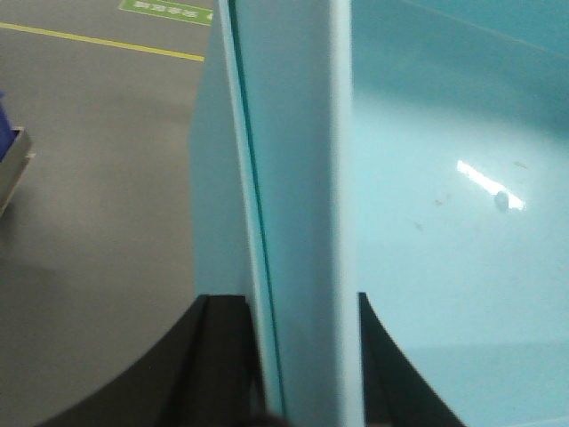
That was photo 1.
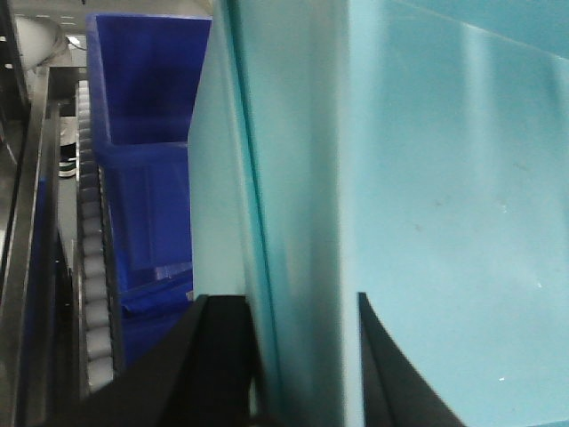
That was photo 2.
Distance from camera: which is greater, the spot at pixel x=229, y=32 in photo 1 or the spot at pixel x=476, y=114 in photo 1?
The spot at pixel x=476, y=114 in photo 1.
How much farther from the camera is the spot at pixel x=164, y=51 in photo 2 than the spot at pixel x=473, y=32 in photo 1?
526 mm.
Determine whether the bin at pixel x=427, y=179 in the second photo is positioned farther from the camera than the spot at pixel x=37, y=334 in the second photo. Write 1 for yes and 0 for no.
0
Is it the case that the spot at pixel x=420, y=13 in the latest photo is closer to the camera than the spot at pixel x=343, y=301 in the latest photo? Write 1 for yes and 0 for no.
0
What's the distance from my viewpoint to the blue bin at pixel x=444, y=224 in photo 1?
206 mm.
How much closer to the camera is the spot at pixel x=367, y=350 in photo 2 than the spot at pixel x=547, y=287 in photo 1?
140 mm.
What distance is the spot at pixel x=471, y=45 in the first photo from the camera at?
240 mm.
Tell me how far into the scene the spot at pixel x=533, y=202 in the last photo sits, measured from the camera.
248 mm.
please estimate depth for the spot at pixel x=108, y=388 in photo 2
70 mm.
